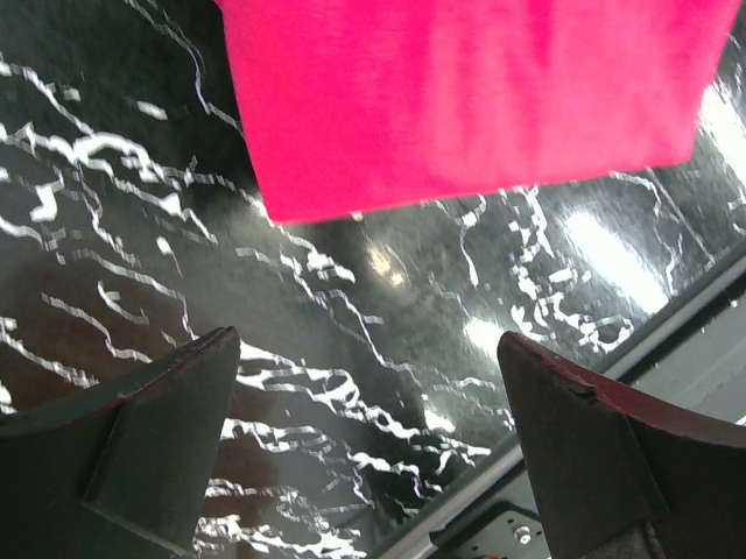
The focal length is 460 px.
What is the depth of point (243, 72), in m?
0.150
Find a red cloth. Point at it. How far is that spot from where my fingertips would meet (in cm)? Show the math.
Where the fingertips would meet: pixel (368, 342), depth ≈ 14.9 cm
Red cloth: pixel (379, 104), depth ≈ 16.1 cm
Ahead = object depth - fingertip depth = 16.1 - 14.9 = 1.2 cm
Right of the fingertips ≈ 0.4 cm
Down from the fingertips ≈ -8.3 cm
Distance = √(ahead² + right² + down²) = √(1.2² + 0.4² + (-8.3)²) = 8.4 cm
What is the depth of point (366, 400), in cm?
27.9
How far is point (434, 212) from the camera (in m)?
0.224
